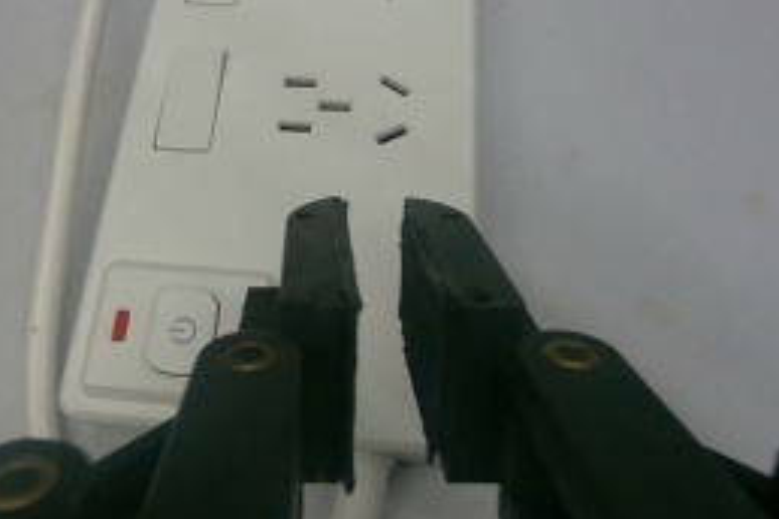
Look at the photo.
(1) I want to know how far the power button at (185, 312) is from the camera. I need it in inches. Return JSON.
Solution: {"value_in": 6}
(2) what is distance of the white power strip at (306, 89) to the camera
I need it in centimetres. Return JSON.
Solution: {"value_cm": 16}
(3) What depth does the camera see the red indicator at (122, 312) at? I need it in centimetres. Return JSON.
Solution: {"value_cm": 14}
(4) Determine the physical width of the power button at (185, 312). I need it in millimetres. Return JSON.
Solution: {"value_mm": 14}
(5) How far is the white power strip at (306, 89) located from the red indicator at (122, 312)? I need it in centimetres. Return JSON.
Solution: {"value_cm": 7}
